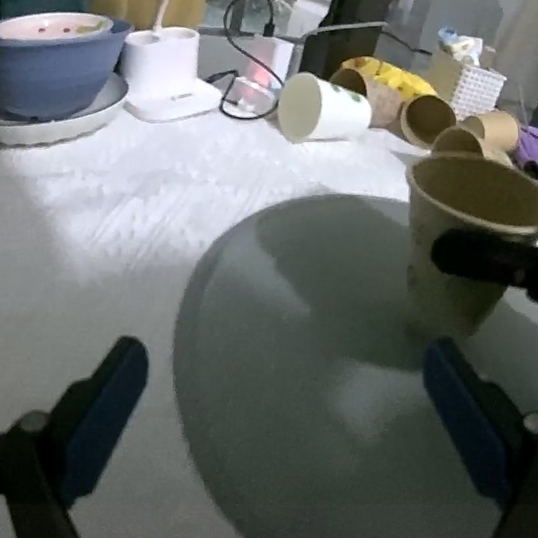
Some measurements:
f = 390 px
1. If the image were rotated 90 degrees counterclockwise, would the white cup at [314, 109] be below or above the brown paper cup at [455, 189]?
below
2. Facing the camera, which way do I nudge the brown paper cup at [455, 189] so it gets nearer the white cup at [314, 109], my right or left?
right
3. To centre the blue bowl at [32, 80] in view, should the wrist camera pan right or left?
left
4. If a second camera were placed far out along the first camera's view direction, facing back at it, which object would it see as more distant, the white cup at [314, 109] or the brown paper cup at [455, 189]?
the brown paper cup
